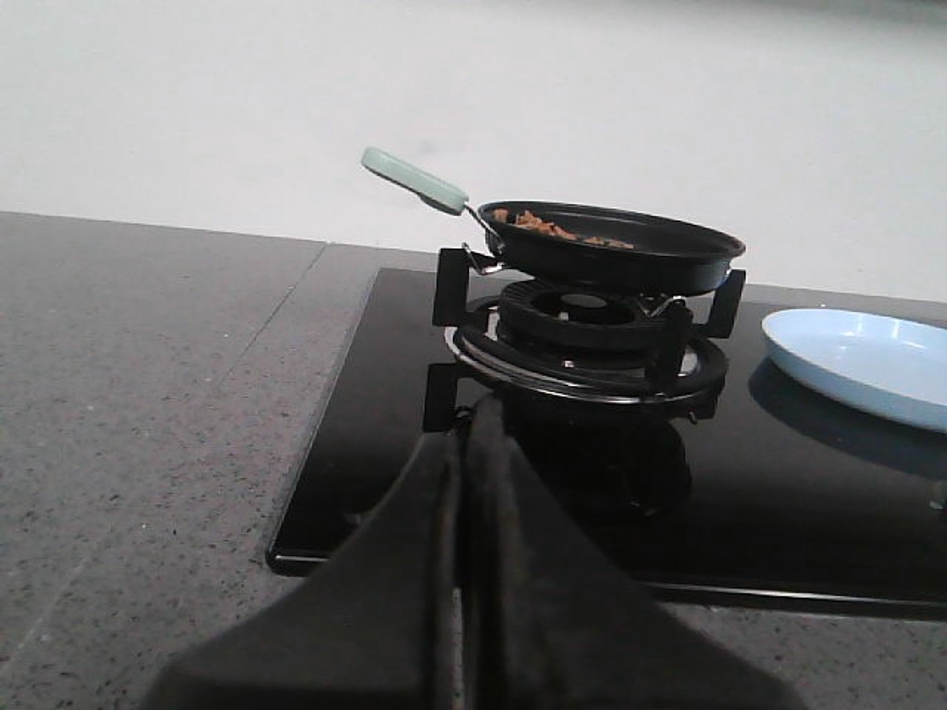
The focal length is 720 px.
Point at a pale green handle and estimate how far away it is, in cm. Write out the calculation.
Location: (415, 178)
Endpoints: (361, 155), (466, 208)
Apparent size = sqrt((466 - 361)^2 + (208 - 155)^2) = 118 px
True size ≈ 6.5 cm
Depth = focal length * true size / apparent size = 720 * 6.5 / 118 = 39.7 cm
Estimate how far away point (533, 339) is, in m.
0.435
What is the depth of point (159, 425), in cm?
33.8
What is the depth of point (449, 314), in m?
0.451
